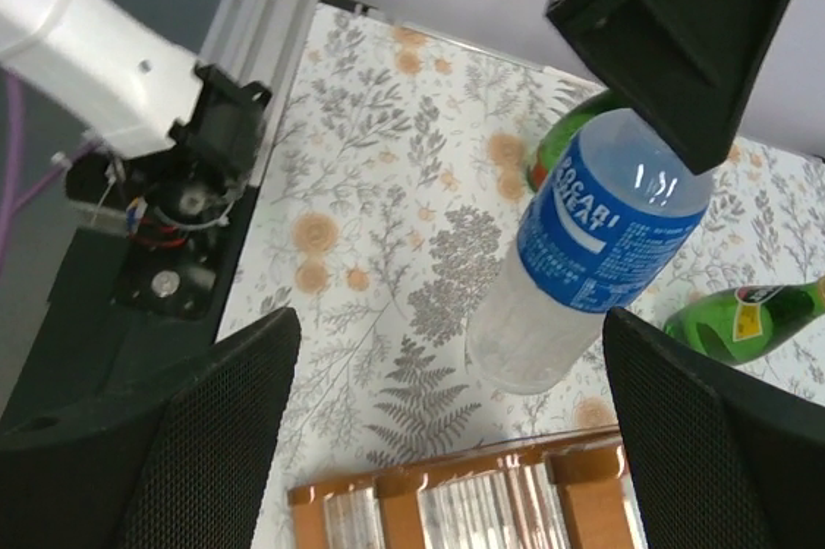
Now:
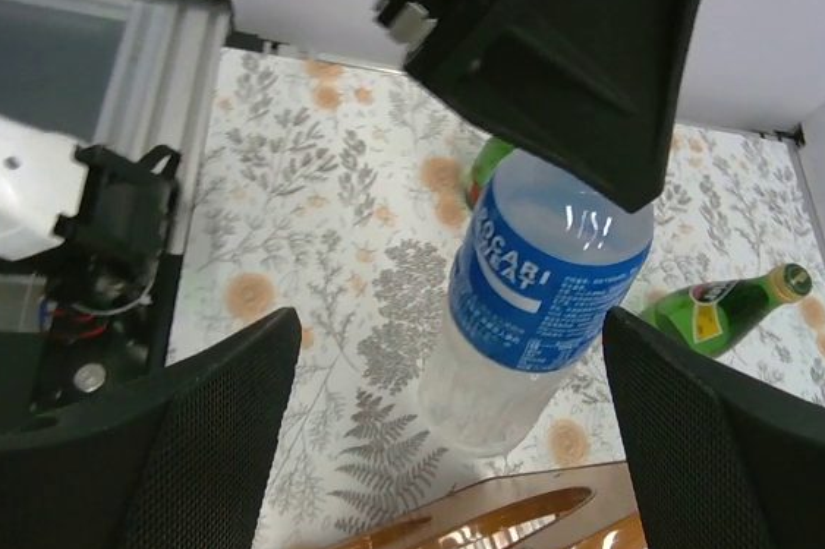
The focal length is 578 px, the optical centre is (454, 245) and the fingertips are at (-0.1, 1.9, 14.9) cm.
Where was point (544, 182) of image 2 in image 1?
[624, 141]
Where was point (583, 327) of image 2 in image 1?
[636, 273]
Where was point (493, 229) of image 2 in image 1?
[574, 175]
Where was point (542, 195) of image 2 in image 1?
[621, 151]
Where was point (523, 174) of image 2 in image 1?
[607, 133]
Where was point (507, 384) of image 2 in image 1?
[557, 321]
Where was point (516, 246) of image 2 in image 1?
[593, 191]
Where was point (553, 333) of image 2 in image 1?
[609, 274]
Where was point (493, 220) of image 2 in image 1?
[575, 167]
